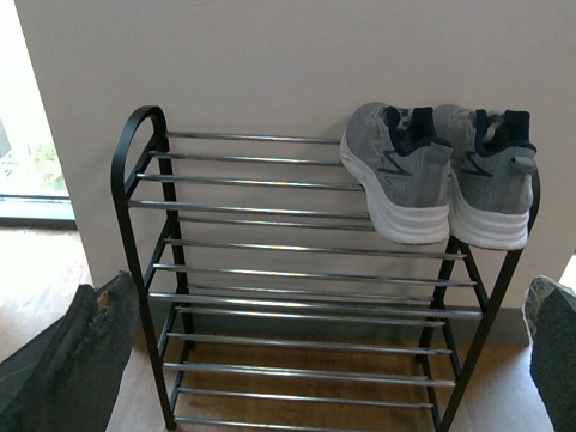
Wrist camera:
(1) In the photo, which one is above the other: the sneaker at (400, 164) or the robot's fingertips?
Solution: The sneaker at (400, 164) appears above the robot's fingertips in the photo.
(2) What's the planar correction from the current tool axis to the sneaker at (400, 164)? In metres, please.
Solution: Move 0.109 metres to the right and 0.152 metres down.
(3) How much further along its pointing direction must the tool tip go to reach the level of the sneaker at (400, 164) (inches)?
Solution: The sneaker at (400, 164) is 13.9 inches ahead.
